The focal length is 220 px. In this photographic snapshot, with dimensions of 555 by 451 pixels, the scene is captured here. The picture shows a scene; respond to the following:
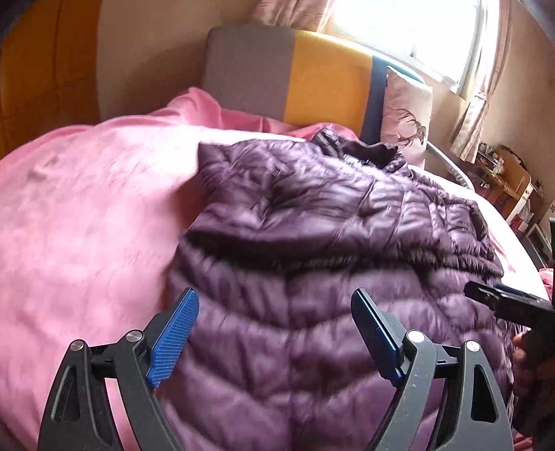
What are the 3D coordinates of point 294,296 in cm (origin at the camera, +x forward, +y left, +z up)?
(15.2, -1.2, -5.0)

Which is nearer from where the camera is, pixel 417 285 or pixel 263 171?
pixel 417 285

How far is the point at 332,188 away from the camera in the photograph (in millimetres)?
209

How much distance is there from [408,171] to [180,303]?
0.391m

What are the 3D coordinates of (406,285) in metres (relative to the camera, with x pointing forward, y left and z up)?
(0.166, -0.113, -0.051)

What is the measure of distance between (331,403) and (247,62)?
1.038 meters

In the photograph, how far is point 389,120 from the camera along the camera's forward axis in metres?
0.890

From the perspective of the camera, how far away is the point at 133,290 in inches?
5.92

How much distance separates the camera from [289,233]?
0.562 ft

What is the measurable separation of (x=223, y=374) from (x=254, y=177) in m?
0.175

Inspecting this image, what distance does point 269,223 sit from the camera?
18.4 cm

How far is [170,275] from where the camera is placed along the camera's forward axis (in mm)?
162

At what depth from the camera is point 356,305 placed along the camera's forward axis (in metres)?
0.100

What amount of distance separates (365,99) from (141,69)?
46.72 inches

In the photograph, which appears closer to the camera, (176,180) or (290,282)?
(290,282)

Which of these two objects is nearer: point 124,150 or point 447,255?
point 447,255

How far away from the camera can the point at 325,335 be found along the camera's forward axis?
132 millimetres

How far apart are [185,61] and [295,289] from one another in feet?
4.067

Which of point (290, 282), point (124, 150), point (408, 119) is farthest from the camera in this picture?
point (408, 119)

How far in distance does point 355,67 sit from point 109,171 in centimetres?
106.1

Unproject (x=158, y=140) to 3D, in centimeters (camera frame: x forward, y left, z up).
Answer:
(33.9, 21.1, 15.5)

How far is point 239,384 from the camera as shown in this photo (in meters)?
0.106

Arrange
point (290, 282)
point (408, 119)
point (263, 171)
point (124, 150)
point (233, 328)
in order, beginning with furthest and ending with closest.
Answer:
point (408, 119) → point (124, 150) → point (263, 171) → point (290, 282) → point (233, 328)
